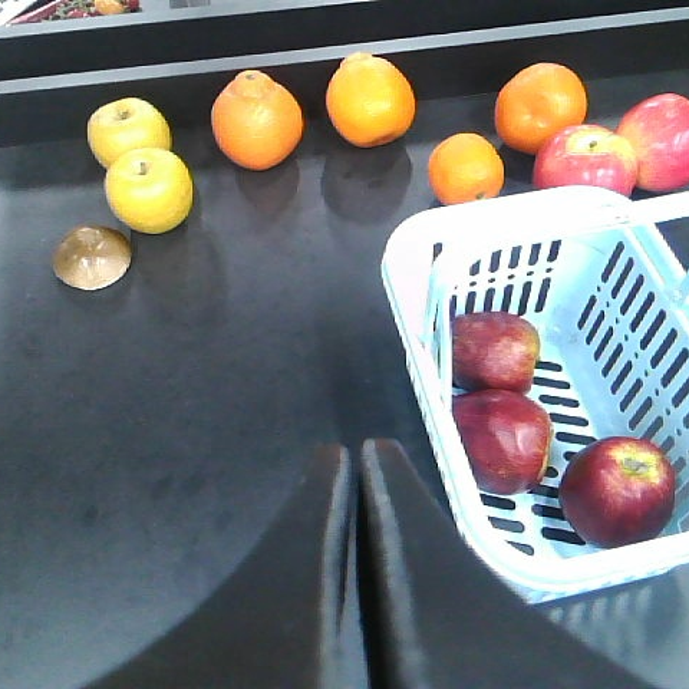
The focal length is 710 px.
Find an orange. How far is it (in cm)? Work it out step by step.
Position in the image: (369, 94)
Edges: (337, 69), (402, 134)
Apparent span = √((402 − 337)² + (134 − 69)²) = 92 px
True span ≈ 9.5 cm
Distance from the camera = focal length × true span ÷ apparent span = 710 × 9.5 ÷ 92 = 73.3 cm
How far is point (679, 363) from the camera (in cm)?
54.1
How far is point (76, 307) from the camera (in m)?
0.658
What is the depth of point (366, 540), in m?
0.097
